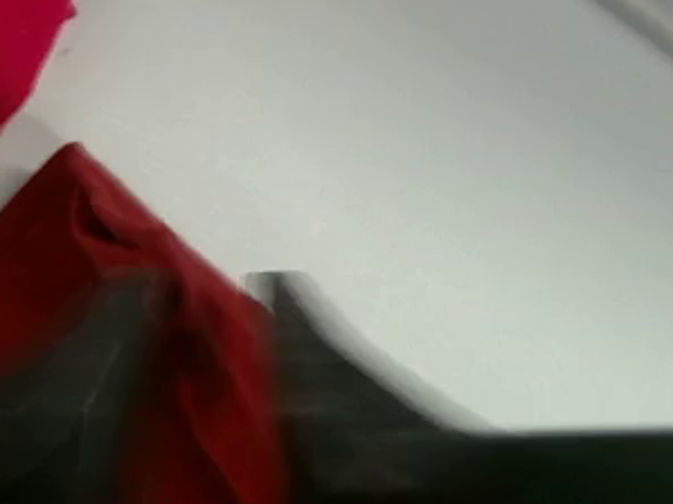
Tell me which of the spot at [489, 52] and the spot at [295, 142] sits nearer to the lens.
The spot at [295, 142]
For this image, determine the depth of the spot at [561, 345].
40.3 centimetres
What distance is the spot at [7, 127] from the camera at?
28.5 centimetres
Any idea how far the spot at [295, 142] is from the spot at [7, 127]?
11.5 centimetres
